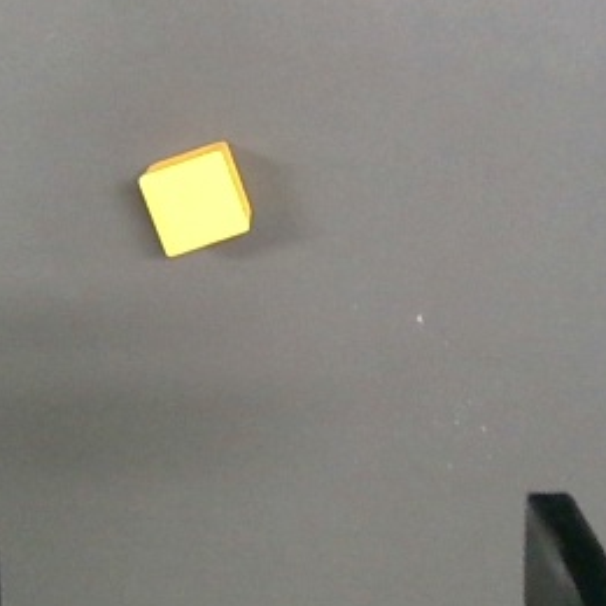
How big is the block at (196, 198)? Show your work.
Actual size ≈ 5.4 cm
Edges: (152, 214), (242, 183)
Size in the image = √((242 − 152)² + (214 − 183)²) = 95 px
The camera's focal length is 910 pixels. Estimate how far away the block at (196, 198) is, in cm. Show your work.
Depth = focal length × actual size / size in the image = 910 × 5.4 / 95 = 51.7 cm
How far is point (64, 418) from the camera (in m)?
0.581
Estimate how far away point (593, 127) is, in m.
0.561
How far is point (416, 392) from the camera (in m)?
0.586
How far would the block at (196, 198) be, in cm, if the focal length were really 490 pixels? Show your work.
Depth = focal length × actual size / size in the image = 490 × 5.4 / 95 = 27.9 cm
